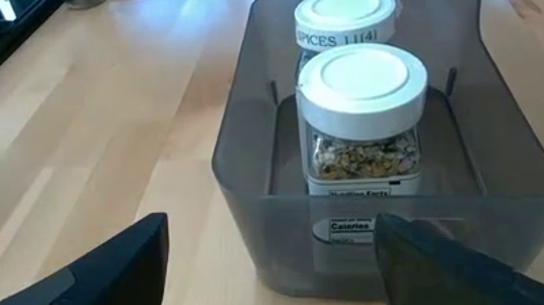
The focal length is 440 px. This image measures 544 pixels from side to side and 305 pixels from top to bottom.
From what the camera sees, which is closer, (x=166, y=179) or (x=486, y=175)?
(x=486, y=175)

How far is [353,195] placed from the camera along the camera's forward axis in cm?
16.1

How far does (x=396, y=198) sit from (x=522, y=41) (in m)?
0.284

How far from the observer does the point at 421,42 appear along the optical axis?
0.315 metres

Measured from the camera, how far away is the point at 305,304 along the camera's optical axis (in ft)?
0.716

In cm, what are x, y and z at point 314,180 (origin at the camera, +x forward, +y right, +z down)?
(17.7, 1.6, 1.1)

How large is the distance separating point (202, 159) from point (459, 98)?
6.98 inches

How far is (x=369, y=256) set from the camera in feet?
0.616

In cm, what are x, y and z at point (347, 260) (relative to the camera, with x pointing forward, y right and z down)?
(19.0, 3.1, 4.6)

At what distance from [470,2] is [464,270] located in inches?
9.66

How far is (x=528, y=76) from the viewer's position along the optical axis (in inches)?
13.28

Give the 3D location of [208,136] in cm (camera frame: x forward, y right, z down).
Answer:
(32.6, -4.9, -1.2)

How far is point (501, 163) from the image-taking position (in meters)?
0.249

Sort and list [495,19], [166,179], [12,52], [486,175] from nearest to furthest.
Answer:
[486,175]
[166,179]
[495,19]
[12,52]

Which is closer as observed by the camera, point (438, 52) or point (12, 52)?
point (438, 52)

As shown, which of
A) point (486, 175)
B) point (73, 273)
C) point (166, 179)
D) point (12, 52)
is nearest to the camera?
point (73, 273)

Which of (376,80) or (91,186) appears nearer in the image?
(376,80)

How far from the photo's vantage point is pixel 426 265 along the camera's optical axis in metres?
0.085

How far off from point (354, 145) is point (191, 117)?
0.680ft

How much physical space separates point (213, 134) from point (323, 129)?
177mm

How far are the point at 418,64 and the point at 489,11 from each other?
303 millimetres

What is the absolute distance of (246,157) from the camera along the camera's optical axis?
0.226 metres

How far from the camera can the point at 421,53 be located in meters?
0.320
